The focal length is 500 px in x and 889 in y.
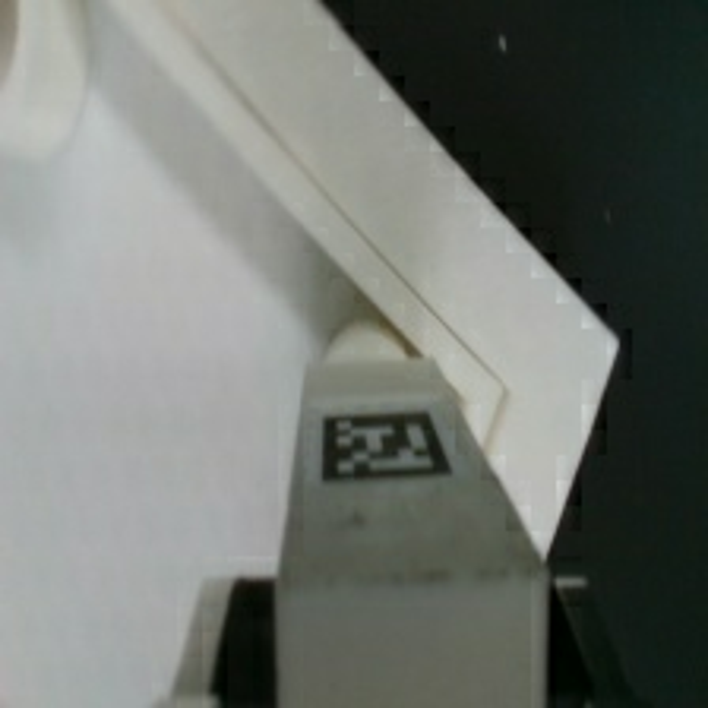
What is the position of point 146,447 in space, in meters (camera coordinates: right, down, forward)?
(-0.064, 0.017, 0.151)

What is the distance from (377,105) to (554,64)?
61mm

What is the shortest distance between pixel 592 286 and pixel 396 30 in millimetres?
73

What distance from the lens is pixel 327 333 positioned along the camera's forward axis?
5.86 inches

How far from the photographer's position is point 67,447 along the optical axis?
0.496 feet

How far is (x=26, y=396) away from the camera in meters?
0.150

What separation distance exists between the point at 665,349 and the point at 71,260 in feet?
0.588

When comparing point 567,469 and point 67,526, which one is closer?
point 567,469

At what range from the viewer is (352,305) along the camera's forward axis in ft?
0.485

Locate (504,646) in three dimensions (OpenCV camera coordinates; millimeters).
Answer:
(17, 20, 60)

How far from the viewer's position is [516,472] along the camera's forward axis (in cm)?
12.7

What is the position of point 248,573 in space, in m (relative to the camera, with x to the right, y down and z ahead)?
(-0.034, 0.039, 0.154)

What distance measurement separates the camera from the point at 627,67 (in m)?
0.148

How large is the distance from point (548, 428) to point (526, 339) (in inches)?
0.55

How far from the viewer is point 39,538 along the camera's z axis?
0.502ft

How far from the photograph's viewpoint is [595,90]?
14.9 centimetres

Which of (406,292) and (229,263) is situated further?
(229,263)

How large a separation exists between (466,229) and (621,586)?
3.48 inches

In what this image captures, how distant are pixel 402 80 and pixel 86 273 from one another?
9.9 cm

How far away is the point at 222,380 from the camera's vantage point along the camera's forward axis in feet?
0.492

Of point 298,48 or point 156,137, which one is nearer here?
point 298,48
